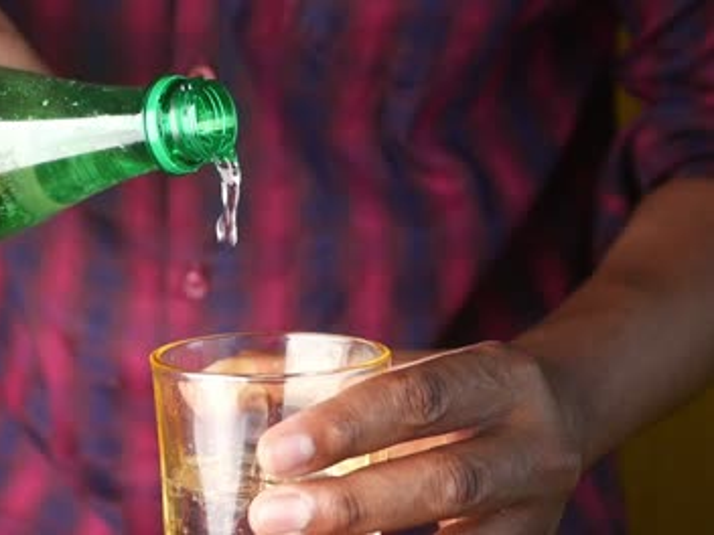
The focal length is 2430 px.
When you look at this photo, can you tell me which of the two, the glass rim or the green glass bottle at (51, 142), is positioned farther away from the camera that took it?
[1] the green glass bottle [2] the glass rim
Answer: 1
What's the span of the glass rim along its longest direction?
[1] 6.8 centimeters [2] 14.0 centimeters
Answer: 1
